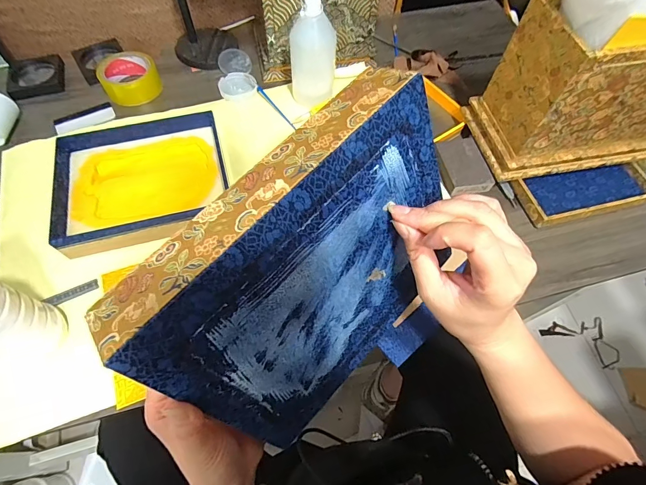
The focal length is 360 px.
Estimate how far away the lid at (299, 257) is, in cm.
28.5
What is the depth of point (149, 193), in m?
0.526
